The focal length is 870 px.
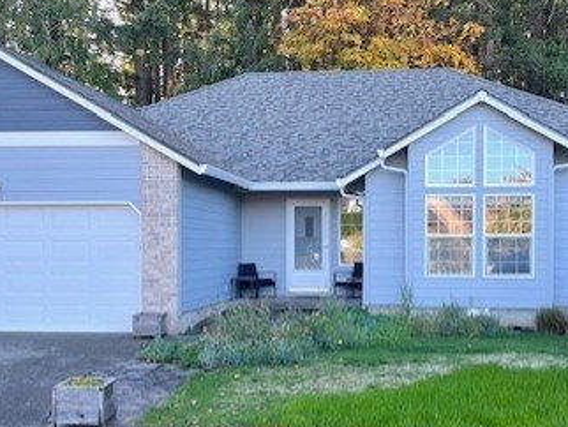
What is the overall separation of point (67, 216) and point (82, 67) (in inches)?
669

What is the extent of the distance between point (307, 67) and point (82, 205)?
16.7 metres

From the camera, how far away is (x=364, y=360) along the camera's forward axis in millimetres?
11402

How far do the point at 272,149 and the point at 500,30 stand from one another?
13.3 metres

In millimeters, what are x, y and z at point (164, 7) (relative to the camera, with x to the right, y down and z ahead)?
(-4234, -7317, 31780)

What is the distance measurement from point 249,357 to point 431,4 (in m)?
20.7

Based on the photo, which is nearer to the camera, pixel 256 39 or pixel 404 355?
pixel 404 355

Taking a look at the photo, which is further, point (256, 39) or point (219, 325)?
point (256, 39)

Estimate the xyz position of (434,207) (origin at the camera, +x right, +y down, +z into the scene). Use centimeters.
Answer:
(275, -11, 1580)

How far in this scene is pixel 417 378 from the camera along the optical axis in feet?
32.8

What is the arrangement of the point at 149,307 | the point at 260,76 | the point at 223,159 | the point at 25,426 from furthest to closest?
the point at 260,76 → the point at 223,159 → the point at 149,307 → the point at 25,426

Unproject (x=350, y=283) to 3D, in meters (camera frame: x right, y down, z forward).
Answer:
(1.40, 1.48, 18.34)

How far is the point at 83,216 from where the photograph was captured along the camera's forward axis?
49.3ft

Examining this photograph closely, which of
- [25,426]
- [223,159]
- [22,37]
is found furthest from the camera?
[22,37]

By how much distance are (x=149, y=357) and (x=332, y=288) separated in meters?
7.68

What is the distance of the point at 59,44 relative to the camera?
1195 inches

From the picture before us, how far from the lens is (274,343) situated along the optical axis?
1171 centimetres

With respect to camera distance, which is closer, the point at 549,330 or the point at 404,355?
the point at 404,355

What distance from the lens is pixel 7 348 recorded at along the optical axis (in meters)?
13.1

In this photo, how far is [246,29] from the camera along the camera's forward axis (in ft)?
102

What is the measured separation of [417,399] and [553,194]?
797cm

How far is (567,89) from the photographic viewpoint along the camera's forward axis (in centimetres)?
3123

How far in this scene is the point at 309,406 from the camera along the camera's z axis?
8410 mm
